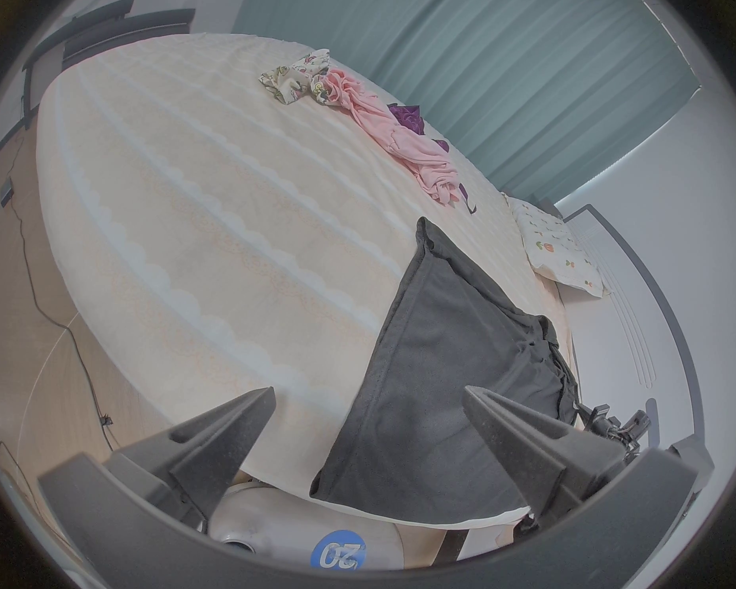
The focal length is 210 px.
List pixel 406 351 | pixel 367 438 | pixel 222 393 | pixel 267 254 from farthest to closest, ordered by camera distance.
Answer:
pixel 406 351, pixel 267 254, pixel 367 438, pixel 222 393

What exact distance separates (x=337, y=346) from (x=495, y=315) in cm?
27.8

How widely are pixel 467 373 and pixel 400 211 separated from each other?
0.234 meters

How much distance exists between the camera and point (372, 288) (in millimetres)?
200

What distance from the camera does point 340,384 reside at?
145 millimetres

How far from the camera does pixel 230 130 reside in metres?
0.184

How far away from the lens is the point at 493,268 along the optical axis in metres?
0.404

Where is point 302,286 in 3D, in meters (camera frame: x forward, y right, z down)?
(0.162, -0.053, -0.007)

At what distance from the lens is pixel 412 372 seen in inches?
6.91

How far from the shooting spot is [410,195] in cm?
32.8

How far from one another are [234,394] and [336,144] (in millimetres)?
354

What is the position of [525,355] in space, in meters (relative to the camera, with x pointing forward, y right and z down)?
(0.317, 0.293, 0.114)

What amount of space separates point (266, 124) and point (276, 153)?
0.256ft

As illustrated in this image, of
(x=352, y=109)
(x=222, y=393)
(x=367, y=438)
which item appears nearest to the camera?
(x=222, y=393)

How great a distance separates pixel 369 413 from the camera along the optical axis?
14.1cm

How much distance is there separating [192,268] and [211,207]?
2.46 inches

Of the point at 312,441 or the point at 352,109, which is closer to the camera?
the point at 312,441

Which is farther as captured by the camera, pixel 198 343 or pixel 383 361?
pixel 383 361

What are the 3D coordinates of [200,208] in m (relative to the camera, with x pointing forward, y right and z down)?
(0.135, -0.142, -0.073)

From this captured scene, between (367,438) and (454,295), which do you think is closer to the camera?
(367,438)

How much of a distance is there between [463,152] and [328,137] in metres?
1.431

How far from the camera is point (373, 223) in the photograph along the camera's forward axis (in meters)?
0.243

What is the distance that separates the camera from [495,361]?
25.5 cm
